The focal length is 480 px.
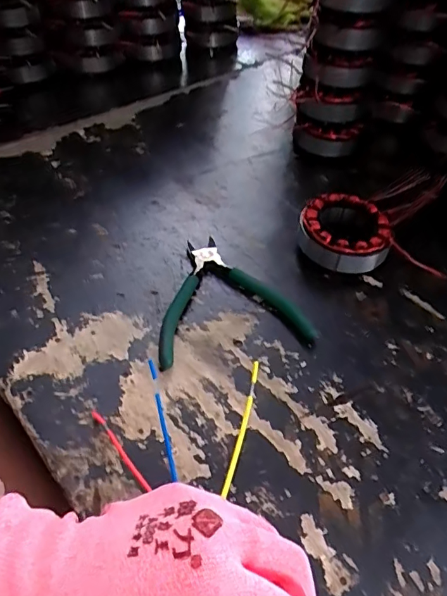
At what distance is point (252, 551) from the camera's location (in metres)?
0.211

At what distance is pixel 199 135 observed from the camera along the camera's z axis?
0.627 meters

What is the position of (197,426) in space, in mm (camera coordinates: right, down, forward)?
(-19, 91, 341)

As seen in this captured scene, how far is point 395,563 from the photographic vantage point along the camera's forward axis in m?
0.290

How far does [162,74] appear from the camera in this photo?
755 millimetres

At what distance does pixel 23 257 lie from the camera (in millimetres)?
451

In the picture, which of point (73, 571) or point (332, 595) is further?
point (332, 595)

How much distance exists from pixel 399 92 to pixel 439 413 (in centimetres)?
43.1

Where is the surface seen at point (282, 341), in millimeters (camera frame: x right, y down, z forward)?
(49, 36, 398)

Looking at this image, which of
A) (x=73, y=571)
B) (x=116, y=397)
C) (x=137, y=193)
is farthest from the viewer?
(x=137, y=193)

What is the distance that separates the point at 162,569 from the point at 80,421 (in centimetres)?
16.4

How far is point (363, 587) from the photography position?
0.280m

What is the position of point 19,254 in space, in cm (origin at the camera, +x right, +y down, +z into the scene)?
(-19.3, -4.2, 45.2)

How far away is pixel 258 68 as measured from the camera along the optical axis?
71.7 centimetres

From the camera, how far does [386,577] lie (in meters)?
0.285

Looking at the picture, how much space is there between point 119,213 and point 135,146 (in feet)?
0.398

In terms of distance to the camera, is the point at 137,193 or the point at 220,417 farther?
the point at 137,193

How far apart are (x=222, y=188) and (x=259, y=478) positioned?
0.329 metres

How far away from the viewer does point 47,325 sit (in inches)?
15.58

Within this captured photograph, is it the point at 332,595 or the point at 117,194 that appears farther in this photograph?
the point at 117,194

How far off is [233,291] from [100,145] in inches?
10.76

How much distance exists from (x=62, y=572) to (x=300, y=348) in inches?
9.62

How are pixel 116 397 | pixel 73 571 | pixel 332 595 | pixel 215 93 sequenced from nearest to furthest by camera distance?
pixel 73 571, pixel 332 595, pixel 116 397, pixel 215 93
